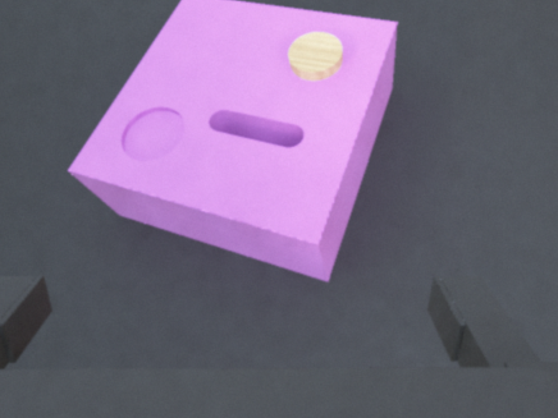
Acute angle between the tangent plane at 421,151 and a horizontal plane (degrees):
0
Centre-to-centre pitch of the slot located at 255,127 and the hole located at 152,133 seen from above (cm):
6.7
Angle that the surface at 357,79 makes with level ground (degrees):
0
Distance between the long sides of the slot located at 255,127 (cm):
1.7
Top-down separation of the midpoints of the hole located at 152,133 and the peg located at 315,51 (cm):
11.7
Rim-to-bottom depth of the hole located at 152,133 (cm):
0.4
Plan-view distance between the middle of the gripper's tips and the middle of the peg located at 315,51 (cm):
18.0
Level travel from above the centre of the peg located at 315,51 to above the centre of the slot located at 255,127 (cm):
6.4
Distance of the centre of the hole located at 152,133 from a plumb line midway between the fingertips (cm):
15.9
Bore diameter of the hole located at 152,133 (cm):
4.2
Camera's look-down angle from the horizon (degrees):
63
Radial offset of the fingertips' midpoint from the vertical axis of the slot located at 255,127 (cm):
13.0
